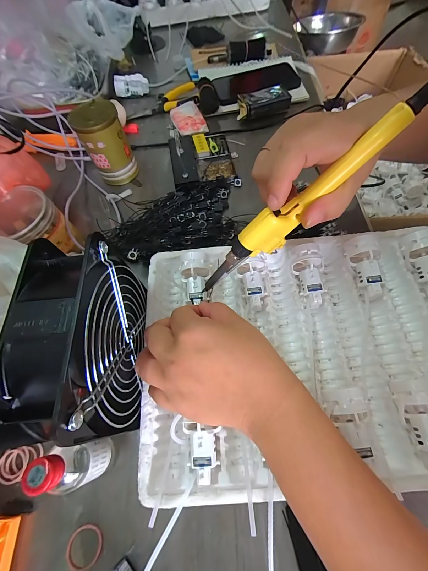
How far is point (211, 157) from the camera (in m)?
0.41
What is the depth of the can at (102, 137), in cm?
38.7
